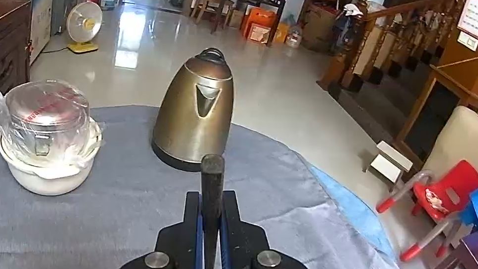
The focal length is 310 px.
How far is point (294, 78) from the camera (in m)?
3.216
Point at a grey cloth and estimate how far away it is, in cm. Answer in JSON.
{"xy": [8, 239], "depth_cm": 35.3}
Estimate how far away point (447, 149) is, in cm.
144.7
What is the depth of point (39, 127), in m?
0.378
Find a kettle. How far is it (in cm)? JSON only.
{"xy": [193, 120], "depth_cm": 55.4}
